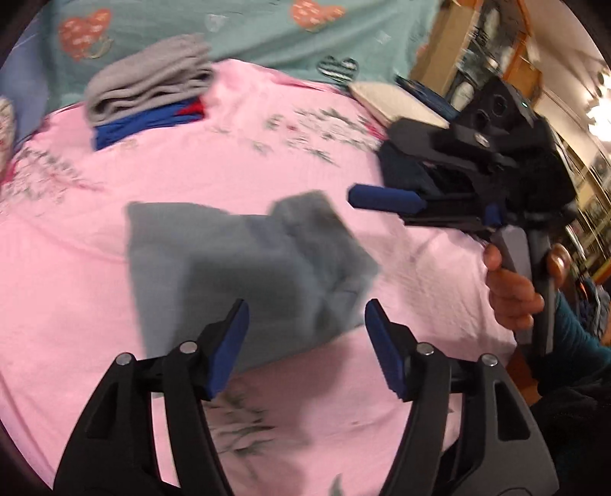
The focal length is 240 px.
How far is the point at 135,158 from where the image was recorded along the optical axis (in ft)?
0.884

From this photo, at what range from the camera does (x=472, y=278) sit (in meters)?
0.297

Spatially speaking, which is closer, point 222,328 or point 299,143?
point 222,328

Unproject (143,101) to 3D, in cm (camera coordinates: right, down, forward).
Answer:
(-26.4, -22.9, 26.1)

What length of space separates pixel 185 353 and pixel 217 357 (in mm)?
12

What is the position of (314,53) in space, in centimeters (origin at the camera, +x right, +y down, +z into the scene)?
(2.7, -55.7, 53.0)

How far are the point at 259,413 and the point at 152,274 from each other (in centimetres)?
14.9

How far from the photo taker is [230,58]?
41.6 centimetres

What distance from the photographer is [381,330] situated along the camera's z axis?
9.2cm

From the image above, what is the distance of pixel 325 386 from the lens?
0.168m

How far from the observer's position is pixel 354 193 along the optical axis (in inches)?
6.40

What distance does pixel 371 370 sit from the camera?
0.608 ft

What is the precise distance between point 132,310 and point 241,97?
0.462m

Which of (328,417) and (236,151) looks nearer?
(328,417)

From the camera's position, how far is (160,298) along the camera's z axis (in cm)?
16.9

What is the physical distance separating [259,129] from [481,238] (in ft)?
1.590

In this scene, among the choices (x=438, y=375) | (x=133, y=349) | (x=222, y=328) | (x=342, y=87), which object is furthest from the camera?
(x=342, y=87)
